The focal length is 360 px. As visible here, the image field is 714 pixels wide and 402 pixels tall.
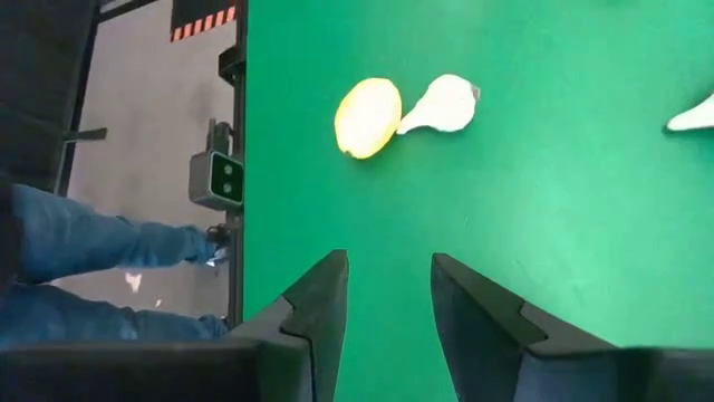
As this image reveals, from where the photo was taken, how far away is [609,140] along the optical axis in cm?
26.0

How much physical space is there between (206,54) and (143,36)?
49.6 centimetres

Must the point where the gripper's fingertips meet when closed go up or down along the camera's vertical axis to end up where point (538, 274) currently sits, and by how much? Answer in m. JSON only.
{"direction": "down", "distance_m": 0.031}

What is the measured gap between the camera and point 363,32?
0.35m

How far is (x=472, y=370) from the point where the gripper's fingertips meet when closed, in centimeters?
3.9

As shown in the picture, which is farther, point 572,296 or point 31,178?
point 31,178

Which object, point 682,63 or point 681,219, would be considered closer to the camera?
point 681,219

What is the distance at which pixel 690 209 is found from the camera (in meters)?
0.23

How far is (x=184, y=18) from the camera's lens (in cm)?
176.7

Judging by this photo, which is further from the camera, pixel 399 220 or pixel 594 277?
pixel 399 220

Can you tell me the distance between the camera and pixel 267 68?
0.39 m

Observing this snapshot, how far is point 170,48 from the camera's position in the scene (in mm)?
1743

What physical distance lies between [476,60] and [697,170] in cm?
17.4

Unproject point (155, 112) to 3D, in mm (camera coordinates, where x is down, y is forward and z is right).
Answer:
(-424, 1660, -936)

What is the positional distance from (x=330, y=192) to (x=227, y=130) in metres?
0.13

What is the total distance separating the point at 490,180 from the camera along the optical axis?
28.1 centimetres

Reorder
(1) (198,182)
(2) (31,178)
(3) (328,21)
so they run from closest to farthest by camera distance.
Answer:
(1) (198,182), (3) (328,21), (2) (31,178)

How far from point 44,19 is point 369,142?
2.35m

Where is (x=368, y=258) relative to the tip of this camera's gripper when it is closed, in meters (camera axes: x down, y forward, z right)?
(0.026, 0.189, -0.002)

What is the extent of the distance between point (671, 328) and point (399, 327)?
0.17m

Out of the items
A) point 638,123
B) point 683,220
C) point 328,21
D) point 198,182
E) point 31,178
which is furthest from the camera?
point 31,178

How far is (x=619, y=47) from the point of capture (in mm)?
273

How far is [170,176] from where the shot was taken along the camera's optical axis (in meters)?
1.52

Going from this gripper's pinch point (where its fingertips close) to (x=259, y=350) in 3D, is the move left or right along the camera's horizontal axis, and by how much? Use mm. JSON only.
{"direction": "left", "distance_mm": 20}

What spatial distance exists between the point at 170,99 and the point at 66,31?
0.83 meters

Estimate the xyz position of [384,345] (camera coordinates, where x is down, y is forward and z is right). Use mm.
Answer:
(108, 278, 20)

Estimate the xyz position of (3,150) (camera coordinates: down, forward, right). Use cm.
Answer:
(-24.0, 159.6, -157.3)
